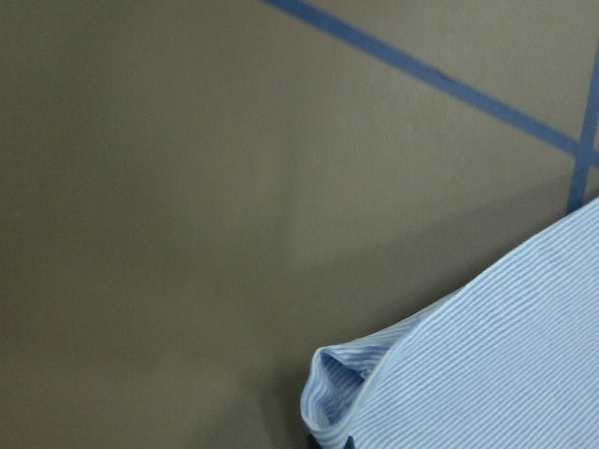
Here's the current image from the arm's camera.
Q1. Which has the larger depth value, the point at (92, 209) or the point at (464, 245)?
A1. the point at (464, 245)

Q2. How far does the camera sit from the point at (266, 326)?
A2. 0.195 metres

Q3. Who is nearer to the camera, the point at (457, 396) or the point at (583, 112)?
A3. the point at (457, 396)

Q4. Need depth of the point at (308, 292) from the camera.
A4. 0.201 metres

